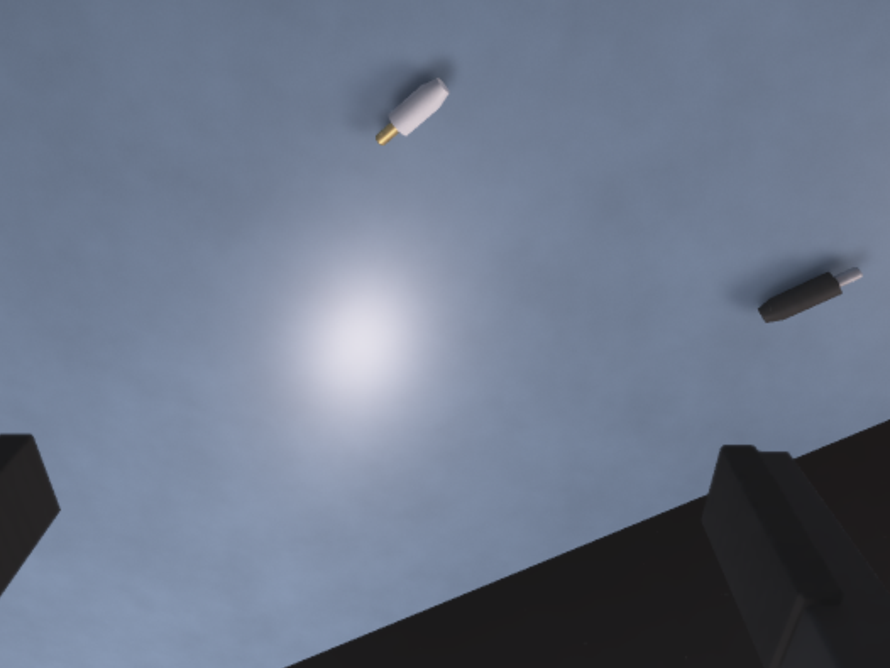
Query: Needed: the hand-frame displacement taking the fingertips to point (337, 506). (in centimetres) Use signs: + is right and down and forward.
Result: (-5.7, +23.0, +19.9)
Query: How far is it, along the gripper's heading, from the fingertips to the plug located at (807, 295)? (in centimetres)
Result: 17.6
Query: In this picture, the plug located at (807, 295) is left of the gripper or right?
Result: right
